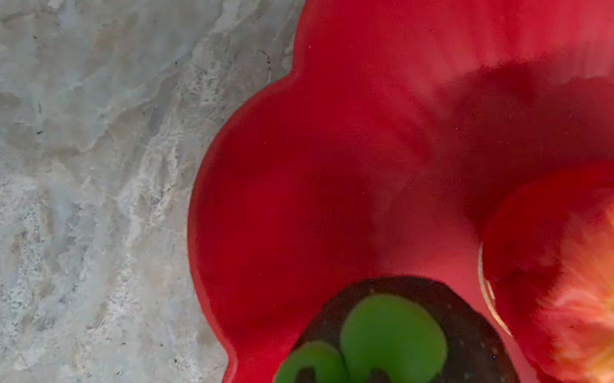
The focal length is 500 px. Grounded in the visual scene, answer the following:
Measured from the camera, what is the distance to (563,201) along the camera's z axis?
5.37 inches

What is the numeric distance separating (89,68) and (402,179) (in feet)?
0.491

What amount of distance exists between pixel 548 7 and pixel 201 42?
142 millimetres

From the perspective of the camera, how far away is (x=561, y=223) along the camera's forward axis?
13.2cm

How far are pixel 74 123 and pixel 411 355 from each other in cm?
19.1

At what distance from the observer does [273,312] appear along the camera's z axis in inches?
7.15

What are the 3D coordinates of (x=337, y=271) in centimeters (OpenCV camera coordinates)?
(1.2, 2.7, 19.7)

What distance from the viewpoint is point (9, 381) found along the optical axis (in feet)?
0.831

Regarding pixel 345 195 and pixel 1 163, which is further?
pixel 1 163

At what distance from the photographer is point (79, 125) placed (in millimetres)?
235

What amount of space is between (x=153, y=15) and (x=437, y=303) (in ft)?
0.564

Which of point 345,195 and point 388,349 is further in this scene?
point 345,195

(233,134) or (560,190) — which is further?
(233,134)

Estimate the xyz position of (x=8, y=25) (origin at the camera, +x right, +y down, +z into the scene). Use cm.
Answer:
(-14.3, -7.6, 24.0)

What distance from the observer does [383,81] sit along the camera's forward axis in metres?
0.178

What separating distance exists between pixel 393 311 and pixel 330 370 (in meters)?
0.017

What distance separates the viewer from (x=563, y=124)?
0.602 feet

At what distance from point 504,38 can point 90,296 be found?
0.204m

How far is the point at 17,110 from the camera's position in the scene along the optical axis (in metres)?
0.242

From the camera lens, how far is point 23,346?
25.0 cm

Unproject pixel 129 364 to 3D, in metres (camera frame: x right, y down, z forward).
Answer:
(-0.077, 0.068, 0.238)

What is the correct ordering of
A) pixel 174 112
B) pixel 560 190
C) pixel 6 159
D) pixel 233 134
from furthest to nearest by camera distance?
pixel 6 159 → pixel 174 112 → pixel 233 134 → pixel 560 190

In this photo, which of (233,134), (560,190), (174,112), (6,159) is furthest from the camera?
(6,159)
